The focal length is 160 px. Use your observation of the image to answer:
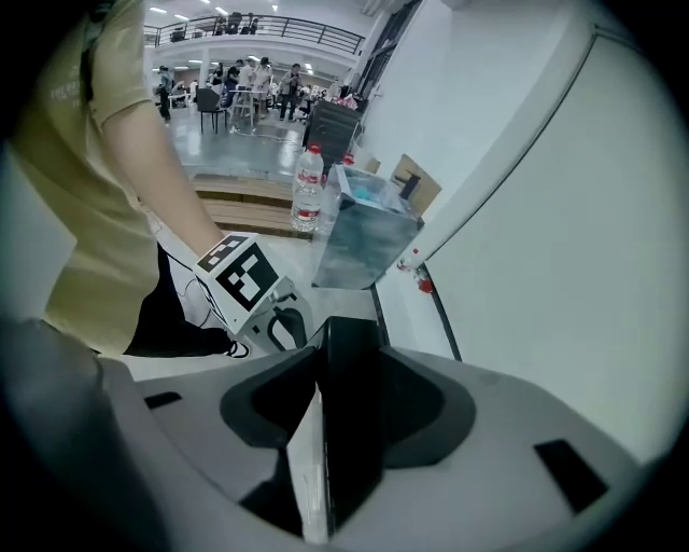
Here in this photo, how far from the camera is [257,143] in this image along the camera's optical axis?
214.7cm

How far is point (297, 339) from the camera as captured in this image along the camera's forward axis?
0.24m

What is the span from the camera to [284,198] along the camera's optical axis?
1.54 metres

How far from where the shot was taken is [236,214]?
1333mm

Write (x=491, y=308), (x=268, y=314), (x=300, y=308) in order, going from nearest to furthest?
(x=268, y=314)
(x=300, y=308)
(x=491, y=308)

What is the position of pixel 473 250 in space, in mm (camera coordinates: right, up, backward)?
(743, 108, -824)

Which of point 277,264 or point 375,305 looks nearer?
point 277,264

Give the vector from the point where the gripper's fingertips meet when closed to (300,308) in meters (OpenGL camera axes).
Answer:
(-0.063, -0.007, -0.130)

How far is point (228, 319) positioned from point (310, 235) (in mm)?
1489

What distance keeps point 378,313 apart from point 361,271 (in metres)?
0.42

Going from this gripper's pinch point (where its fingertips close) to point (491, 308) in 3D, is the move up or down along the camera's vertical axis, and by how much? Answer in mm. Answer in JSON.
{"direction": "down", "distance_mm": 158}

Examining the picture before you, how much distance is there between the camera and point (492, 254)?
0.71 meters

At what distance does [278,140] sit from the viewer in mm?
2423

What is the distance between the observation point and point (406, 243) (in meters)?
1.02

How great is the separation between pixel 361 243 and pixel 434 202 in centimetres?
50.5

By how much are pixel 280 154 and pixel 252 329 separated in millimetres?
2810

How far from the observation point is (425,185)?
91.6 cm

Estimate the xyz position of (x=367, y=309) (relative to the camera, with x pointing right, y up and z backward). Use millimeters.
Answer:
(176, -356, -1390)

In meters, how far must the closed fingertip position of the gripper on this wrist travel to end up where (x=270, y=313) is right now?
0.13

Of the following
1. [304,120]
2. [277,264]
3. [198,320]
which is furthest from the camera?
[304,120]

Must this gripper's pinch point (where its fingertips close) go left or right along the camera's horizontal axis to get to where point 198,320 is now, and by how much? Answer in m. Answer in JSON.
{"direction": "left", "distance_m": 1.011}

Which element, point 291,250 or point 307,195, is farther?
point 291,250

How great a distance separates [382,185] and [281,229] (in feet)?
3.15

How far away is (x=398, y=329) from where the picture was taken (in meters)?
1.09

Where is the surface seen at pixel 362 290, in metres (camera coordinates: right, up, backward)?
(0.137, -0.198, -1.486)

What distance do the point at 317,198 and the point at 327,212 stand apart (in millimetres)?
378
